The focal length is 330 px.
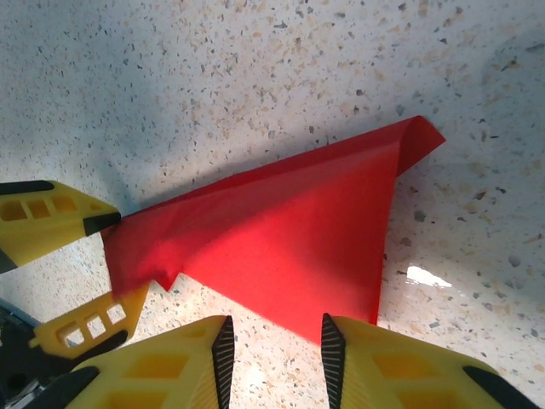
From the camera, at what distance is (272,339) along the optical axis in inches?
6.35

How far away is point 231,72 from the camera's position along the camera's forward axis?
5.31 inches

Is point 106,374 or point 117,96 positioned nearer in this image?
point 106,374

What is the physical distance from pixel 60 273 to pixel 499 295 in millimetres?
340

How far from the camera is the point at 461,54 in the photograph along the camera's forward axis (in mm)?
89

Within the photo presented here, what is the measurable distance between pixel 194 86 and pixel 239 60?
2.8 centimetres

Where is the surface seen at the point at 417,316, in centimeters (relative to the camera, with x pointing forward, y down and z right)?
(11.5, 3.8, 5.0)

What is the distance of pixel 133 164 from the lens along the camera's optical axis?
192mm

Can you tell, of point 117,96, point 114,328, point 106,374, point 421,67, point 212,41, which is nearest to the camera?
point 106,374

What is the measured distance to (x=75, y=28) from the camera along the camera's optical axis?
191 millimetres

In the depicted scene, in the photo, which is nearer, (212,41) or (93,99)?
(212,41)

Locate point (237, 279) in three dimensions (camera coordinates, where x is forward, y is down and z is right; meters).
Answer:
(0.160, 0.035, -0.018)

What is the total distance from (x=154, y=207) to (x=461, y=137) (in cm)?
14.7

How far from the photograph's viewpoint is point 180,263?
176 mm

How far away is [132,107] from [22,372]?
13.1 centimetres

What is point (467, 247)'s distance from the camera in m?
0.10

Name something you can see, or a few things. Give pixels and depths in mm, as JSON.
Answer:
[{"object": "paper", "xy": [289, 230], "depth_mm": 130}]

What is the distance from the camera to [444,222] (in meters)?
0.10
